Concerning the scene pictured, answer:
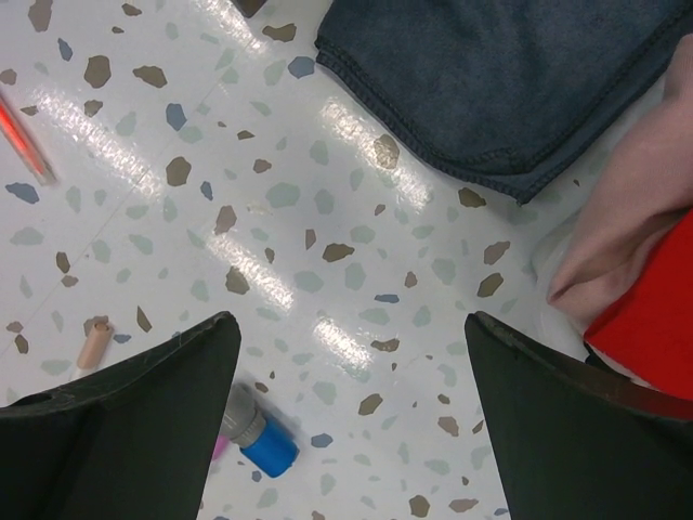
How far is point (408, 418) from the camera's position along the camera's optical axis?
311 mm

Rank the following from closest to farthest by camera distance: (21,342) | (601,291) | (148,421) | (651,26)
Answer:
1. (148,421)
2. (601,291)
3. (651,26)
4. (21,342)

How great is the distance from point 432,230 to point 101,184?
211mm

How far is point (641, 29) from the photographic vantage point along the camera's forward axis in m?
0.245

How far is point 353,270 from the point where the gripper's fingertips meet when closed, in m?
0.135

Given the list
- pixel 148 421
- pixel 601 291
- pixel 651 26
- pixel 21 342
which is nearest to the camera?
pixel 148 421

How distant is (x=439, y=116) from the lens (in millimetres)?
252

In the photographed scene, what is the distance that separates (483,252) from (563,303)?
0.132m

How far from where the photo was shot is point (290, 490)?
1.056 feet

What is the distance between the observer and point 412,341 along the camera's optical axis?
29.7 centimetres

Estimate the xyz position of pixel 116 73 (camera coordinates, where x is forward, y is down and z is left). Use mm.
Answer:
(249, -114, 141)

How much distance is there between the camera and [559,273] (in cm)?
15.8

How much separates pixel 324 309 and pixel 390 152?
0.111 metres

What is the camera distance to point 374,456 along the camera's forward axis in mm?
318

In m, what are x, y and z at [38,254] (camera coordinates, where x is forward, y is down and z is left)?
(0.272, -0.008, 0.205)

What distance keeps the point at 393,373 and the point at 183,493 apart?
212 mm

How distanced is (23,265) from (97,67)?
5.33 inches

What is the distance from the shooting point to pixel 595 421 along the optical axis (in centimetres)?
7.2

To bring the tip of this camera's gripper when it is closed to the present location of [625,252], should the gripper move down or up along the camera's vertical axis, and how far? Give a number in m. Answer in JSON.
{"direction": "up", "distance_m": 0.023}

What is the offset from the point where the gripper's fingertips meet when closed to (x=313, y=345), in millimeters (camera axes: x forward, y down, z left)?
(145, 36, 27)

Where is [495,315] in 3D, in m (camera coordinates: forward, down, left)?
(0.295, 0.034, -0.097)

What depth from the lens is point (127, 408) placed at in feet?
0.254

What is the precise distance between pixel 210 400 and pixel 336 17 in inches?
8.38

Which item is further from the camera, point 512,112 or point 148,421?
point 512,112

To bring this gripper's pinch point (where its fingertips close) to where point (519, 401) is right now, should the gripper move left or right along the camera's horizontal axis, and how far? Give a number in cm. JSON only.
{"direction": "right", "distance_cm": 4.2}

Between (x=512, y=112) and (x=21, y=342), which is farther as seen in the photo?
(x=21, y=342)

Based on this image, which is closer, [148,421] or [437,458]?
[148,421]
